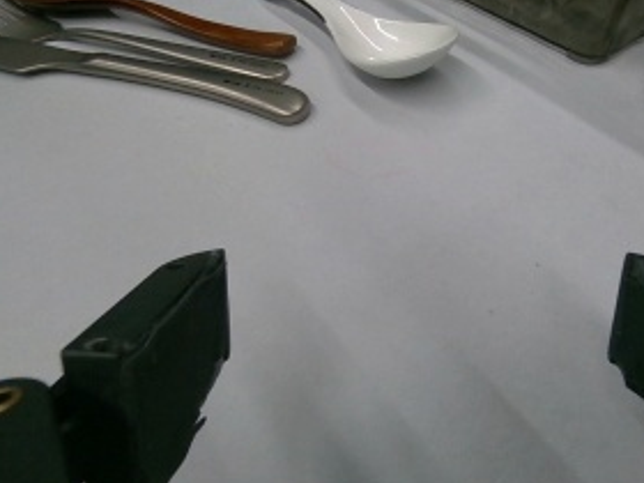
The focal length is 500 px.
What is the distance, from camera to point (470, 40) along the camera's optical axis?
8.92 inches

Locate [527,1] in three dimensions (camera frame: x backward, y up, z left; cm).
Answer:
(-21.4, 10.8, -9.2)

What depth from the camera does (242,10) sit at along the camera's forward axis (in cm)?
26.7

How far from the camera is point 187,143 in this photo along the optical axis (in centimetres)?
19.9

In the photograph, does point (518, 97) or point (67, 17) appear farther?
point (67, 17)

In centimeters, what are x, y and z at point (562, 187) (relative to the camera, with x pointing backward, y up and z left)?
(-16.2, 1.8, -8.2)

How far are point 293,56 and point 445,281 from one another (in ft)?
0.459

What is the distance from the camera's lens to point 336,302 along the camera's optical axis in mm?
144

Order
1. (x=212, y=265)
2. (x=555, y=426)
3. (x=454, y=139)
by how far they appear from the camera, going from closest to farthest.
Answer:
(x=212, y=265), (x=555, y=426), (x=454, y=139)

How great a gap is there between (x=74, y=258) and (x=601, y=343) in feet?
0.524

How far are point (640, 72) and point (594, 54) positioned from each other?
0.021 meters

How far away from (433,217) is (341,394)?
6.6cm

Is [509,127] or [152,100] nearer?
[509,127]

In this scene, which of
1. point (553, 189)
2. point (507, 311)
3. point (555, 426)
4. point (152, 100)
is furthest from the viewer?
point (152, 100)

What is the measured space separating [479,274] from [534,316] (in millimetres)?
20

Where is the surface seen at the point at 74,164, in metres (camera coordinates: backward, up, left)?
(-0.198, 0.029, 0.093)

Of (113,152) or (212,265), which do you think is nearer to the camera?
(212,265)

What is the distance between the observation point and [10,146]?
211mm

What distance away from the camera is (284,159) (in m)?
0.187

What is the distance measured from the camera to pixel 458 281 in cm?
14.4

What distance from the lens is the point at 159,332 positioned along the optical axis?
0.223 feet

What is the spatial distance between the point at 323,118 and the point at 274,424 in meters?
0.121

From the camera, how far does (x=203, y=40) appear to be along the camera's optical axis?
244 mm
